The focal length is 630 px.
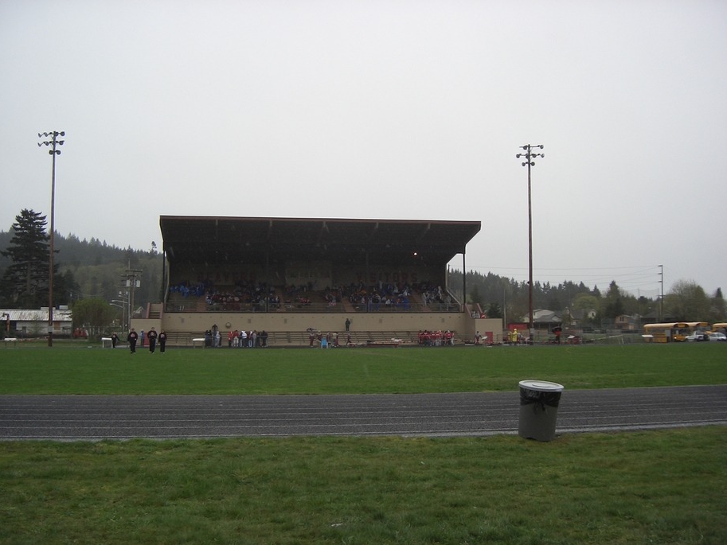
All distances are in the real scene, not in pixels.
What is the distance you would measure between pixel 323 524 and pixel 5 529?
115 inches

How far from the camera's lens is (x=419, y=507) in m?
6.50

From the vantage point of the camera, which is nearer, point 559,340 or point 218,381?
point 218,381

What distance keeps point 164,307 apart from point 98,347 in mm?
6661

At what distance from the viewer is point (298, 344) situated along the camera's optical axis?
176ft

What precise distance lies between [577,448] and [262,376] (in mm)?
14583

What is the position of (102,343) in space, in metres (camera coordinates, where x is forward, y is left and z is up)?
(52.98, 22.00, -5.97)

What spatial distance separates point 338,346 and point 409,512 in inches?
1789

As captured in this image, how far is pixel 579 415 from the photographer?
1307 centimetres

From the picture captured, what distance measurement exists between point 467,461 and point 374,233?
161 feet

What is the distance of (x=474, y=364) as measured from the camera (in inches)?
1102

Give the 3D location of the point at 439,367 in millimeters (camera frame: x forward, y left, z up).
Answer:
(26967, -3276, -4064)

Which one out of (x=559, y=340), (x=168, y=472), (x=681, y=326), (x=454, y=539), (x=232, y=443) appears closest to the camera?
(x=454, y=539)

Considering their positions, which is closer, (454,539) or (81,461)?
(454,539)

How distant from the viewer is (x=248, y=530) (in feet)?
19.3

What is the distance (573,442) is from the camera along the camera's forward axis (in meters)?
9.95

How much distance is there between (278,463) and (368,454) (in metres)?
1.38

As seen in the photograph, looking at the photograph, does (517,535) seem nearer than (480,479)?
Yes

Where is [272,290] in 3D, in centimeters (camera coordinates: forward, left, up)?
(6069, 876, -169)

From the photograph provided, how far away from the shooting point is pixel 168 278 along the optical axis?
59.8 m

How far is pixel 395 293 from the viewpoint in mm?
61498

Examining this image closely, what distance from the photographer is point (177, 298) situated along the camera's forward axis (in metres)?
57.6

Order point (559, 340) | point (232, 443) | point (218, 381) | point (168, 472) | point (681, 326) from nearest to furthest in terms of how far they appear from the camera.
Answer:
point (168, 472)
point (232, 443)
point (218, 381)
point (559, 340)
point (681, 326)
